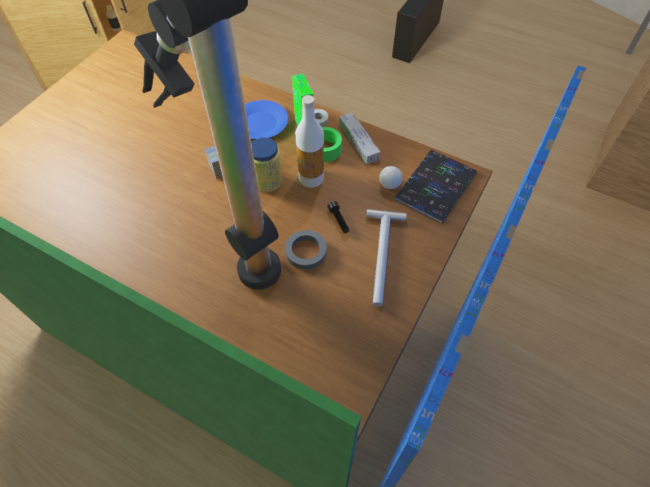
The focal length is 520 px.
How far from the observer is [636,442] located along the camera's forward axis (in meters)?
1.99

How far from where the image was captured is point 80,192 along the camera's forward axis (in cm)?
153.3

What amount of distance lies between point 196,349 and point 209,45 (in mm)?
545

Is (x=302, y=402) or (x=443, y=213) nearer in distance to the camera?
(x=302, y=402)

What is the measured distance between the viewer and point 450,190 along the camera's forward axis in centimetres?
151.7

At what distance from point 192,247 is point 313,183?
388mm

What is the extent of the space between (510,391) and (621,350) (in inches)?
20.81

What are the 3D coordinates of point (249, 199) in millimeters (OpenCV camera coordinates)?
(-155, -91, 1077)

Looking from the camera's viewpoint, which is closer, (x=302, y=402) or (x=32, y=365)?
(x=302, y=402)

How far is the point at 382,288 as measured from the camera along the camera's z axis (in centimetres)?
132.7

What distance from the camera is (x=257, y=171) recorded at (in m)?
1.46

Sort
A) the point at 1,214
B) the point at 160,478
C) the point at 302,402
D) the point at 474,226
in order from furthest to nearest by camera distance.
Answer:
the point at 474,226, the point at 160,478, the point at 1,214, the point at 302,402

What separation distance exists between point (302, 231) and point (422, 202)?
35.8 cm

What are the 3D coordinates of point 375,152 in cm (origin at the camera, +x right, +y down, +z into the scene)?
(15.2, -27.2, 156.4)

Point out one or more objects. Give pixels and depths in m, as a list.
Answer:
- bolt (338, 216): 1.453 m
- hammer (383, 248): 1.390 m
- ball (391, 178): 1.482 m

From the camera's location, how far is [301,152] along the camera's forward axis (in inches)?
56.04

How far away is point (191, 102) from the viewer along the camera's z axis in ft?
5.71

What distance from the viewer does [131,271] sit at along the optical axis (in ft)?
4.54
